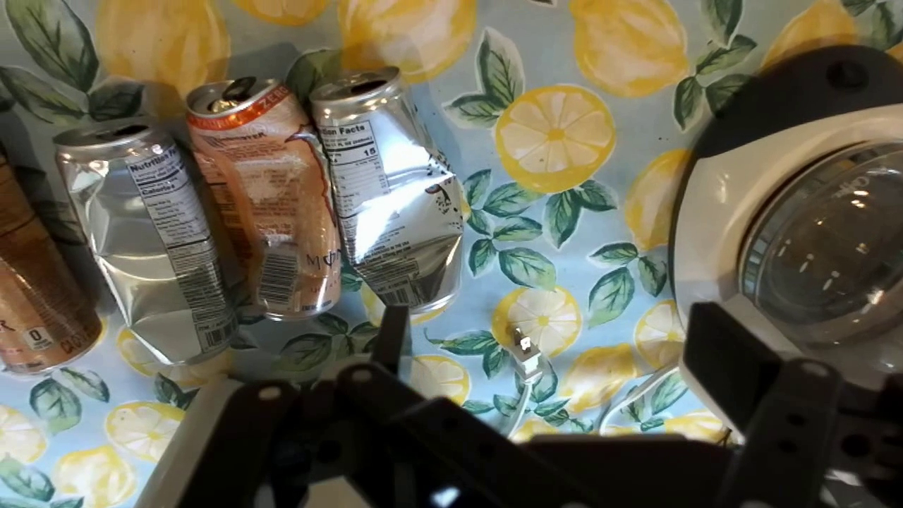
**Give me the longest visible dimension of the dented orange aluminium can at (x=258, y=152).
1: 0.037m
2: 0.148m
3: 0.058m
4: 0.093m**
2

**What's the z-distance of the small plug from the camera?
1: 0.902m
2: 0.416m**
2

**The silver cylindrical aluminium can at (x=120, y=163) — real length?
1: 0.096m
2: 0.158m**
2

**What's the distance between the silver cylindrical aluminium can at (x=120, y=163) and the small plug at (x=525, y=350)?
1: 0.143m
2: 0.300m
3: 0.068m
4: 0.033m**
2

